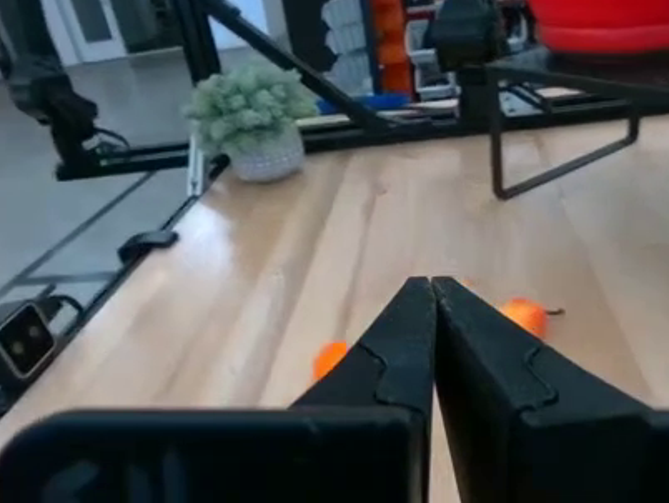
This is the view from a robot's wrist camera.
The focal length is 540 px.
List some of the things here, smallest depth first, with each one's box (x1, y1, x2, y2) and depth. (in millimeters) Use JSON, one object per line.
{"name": "potted green plant", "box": [183, 65, 318, 182], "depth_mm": 609}
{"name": "orange storage bin", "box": [374, 2, 406, 35], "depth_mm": 2748}
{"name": "orange storage bin", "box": [378, 40, 408, 67], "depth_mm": 2824}
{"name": "orange storage bin", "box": [381, 63, 413, 95], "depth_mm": 2893}

